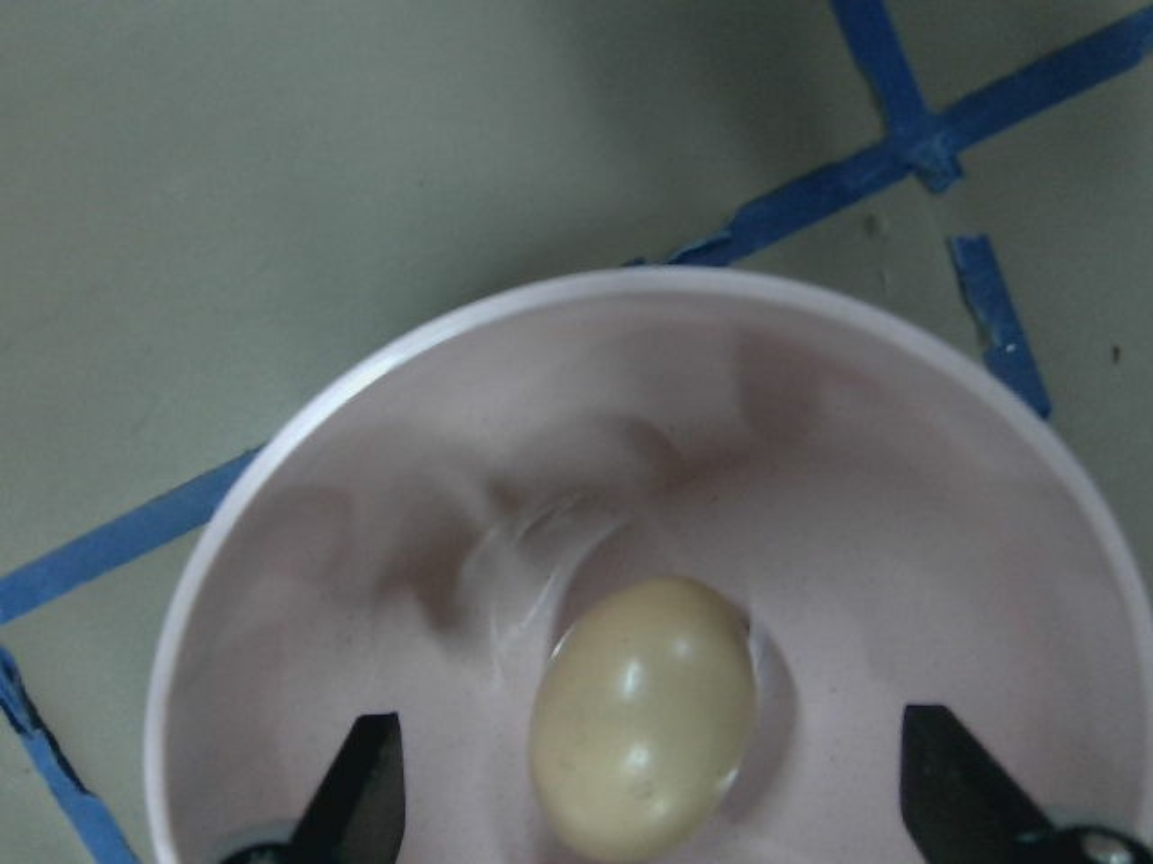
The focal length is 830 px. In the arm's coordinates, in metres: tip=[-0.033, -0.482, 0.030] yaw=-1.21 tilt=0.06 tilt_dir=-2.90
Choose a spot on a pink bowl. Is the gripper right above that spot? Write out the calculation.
Pink bowl: at (813, 450)
Spot straight below the gripper: (645, 733)
Error right in the image ~ 0.032 m
Error up in the image ~ 0.053 m
Image right, in the arm's axes = (cos(yaw), sin(yaw)) = (cos(-1.21), sin(-1.21)) = (0.353, -0.936)
Image up, in the arm's axes = (-sin(yaw), cos(yaw)) = (0.936, 0.353)
Move = error right * image right + error up * image up = 0.032 * (0.353, -0.936) + 0.053 * (0.936, 0.353) = (0.061, -0.011) m
Goal = tip + move = (-0.033, -0.482) + (0.061, -0.011) = (0.028, -0.493) m
Length of the move = sqrt(0.061**2 + (-0.011)**2) = 0.062 m
Lined up (within 0.02 m)? 0.062 >= 0.02, so no
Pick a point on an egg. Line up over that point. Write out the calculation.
Egg: at (644, 711)
Spot straight below the gripper: (645, 733)
Error right in the image ~ -0.002 m
Error up in the image ~ 0.007 m
Image right, in the arm's axes = (cos(yaw), sin(yaw)) = (cos(-1.21), sin(-1.21)) = (0.353, -0.936)
Image up, in the arm's axes = (-sin(yaw), cos(yaw)) = (0.936, 0.353)
Move = error right * image right + error up * image up = -0.002 * (0.353, -0.936) + 0.007 * (0.936, 0.353) = (0.006, 0.004) m
Goal = tip + move = (-0.033, -0.482) + (0.006, 0.004) = (-0.027, -0.478) m
Length of the move = sqrt(0.006**2 + 0.004**2) = 0.007 m
Lined up to begin with (within 0.02 m)? 0.007 < 0.02, so yes
